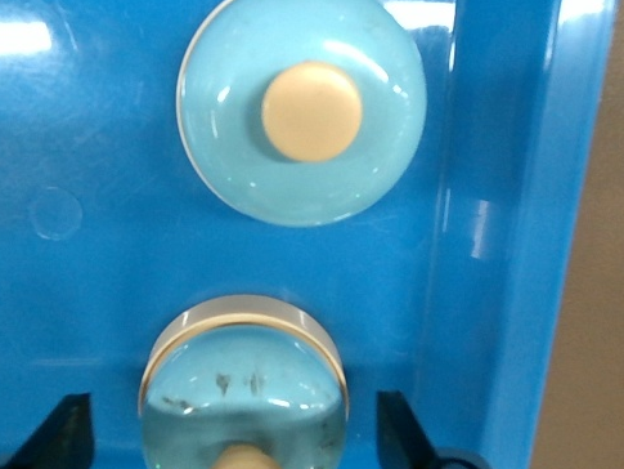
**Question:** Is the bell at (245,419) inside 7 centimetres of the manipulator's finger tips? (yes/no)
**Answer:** Yes.

